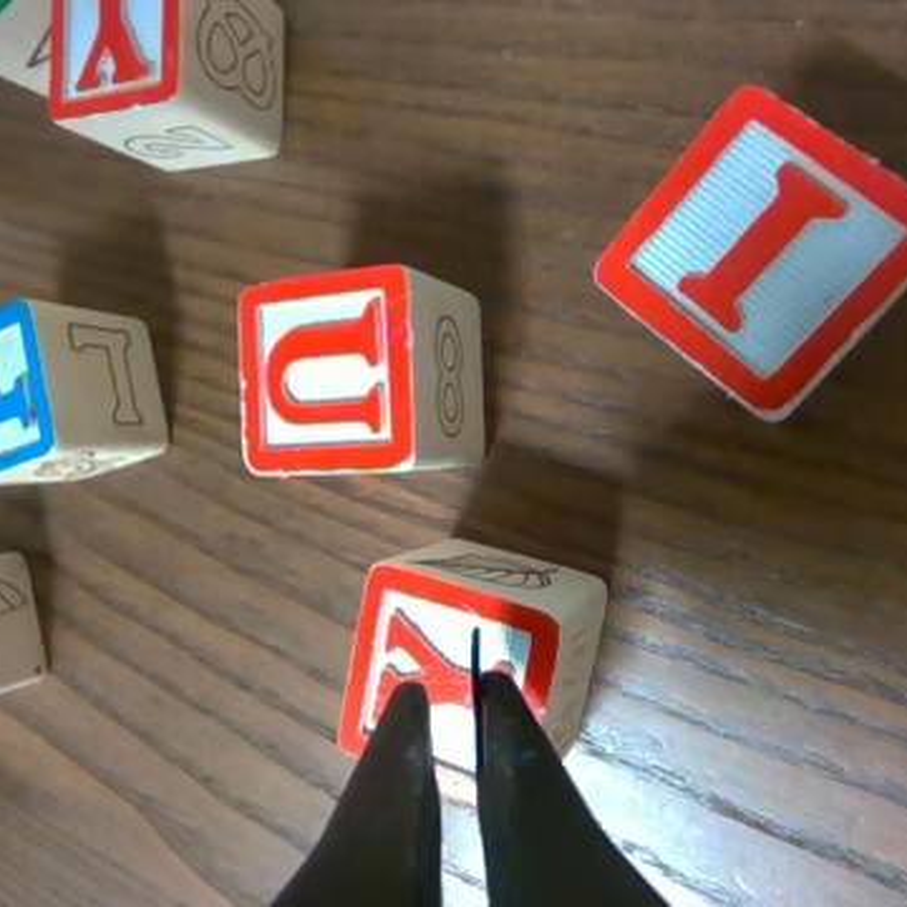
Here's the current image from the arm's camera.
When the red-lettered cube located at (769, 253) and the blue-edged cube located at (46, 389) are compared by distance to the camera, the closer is the red-lettered cube.
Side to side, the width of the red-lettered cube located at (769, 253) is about 30 mm.
